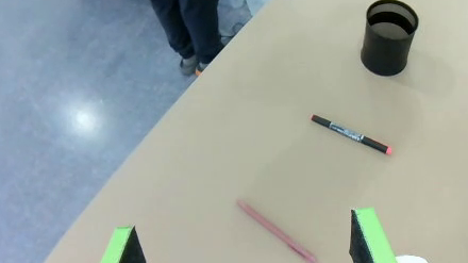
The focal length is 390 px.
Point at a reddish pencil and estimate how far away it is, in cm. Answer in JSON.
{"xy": [277, 230], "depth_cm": 52.9}
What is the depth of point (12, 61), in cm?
217.1
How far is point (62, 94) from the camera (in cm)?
194.8
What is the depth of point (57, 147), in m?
1.793
